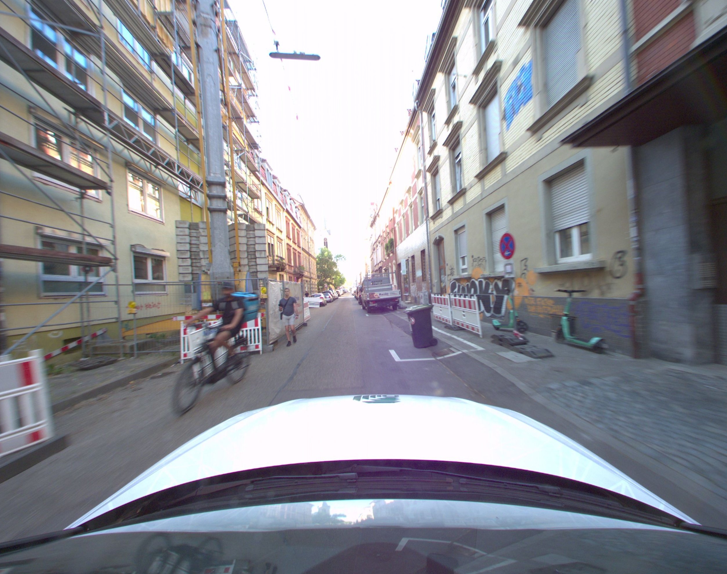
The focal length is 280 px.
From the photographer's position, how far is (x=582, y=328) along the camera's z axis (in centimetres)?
558

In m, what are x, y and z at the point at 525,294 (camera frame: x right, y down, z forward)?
(4.35, 0.21, 7.39)

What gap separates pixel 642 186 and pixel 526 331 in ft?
13.0

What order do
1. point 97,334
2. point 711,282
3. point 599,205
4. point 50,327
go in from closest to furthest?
point 711,282 < point 599,205 < point 50,327 < point 97,334

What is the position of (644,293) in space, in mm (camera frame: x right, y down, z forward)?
(4625, 104, 4483)

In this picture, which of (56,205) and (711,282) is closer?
(711,282)

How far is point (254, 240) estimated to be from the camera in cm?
1196

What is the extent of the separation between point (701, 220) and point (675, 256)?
0.59 meters

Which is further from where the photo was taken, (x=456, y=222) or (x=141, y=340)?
(x=456, y=222)

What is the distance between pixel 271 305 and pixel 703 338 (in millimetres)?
8604

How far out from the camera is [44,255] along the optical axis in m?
5.95

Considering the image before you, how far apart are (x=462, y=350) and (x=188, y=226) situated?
35.2 feet

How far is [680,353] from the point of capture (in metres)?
4.00

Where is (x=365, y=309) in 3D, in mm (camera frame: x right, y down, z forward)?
(197, 1637, 20999)

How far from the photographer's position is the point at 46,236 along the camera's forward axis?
6965 millimetres

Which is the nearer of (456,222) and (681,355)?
(681,355)

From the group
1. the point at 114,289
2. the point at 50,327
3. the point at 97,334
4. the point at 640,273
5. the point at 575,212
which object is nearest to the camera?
the point at 640,273

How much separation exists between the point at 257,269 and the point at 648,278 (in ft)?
38.2

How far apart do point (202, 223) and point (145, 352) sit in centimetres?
529

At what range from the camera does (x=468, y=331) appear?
27.0 feet

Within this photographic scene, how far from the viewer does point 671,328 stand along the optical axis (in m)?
4.09

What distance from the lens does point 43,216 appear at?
6945mm

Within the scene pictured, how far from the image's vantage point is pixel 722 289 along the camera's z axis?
3.75 meters
